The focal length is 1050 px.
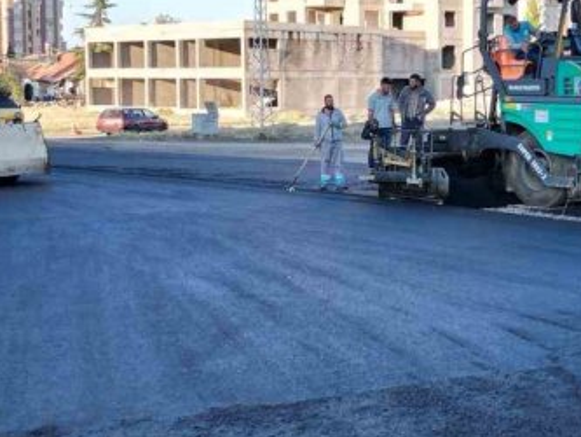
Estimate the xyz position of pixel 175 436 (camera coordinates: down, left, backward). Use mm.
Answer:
(1009, 519, -5107)

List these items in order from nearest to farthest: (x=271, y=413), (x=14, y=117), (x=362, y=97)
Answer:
(x=271, y=413), (x=14, y=117), (x=362, y=97)

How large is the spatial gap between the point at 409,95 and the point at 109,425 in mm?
10914

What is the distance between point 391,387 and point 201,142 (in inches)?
1329

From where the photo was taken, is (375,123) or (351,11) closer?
(375,123)

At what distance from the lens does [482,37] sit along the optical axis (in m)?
13.5

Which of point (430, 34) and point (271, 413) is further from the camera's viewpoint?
point (430, 34)

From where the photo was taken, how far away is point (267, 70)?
2489 inches

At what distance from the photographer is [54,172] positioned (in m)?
23.5

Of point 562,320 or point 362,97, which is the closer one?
point 562,320

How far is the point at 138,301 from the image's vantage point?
8423mm

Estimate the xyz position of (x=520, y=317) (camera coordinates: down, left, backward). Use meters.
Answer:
(0.70, -1.61, -7.22)

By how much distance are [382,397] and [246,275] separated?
13.0 feet

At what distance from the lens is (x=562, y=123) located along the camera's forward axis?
1294 centimetres

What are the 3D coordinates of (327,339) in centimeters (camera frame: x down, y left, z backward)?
(78, -25, -686)

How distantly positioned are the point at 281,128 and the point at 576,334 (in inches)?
1412

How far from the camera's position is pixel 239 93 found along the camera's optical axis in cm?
6798

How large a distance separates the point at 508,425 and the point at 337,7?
68.5 meters

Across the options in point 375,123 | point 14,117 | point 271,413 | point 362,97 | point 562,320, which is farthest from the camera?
point 362,97

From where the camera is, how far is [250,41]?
62906 mm

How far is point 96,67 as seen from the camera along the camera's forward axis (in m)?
78.8

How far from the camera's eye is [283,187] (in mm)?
18392

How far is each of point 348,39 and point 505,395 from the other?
203ft
